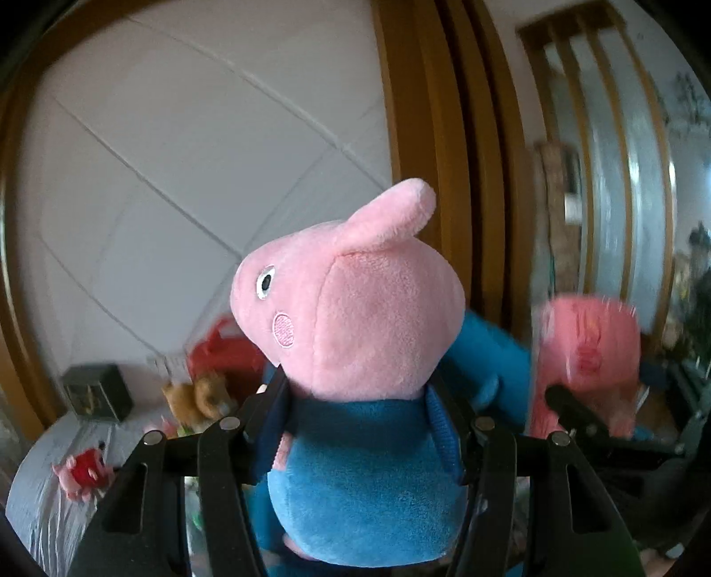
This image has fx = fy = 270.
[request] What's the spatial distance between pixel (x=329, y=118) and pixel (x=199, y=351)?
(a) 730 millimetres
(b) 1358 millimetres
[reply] (a)
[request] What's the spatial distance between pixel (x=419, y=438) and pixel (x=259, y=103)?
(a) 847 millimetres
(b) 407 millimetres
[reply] (a)
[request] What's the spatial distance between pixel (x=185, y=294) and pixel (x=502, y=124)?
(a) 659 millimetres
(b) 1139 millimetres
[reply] (b)
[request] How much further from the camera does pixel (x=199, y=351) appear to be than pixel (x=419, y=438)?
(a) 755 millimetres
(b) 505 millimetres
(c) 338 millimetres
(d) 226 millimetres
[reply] (b)
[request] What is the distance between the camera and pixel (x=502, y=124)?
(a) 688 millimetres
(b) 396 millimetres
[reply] (a)
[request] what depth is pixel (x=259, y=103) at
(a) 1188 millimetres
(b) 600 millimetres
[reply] (b)
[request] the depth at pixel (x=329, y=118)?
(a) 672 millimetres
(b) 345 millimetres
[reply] (a)
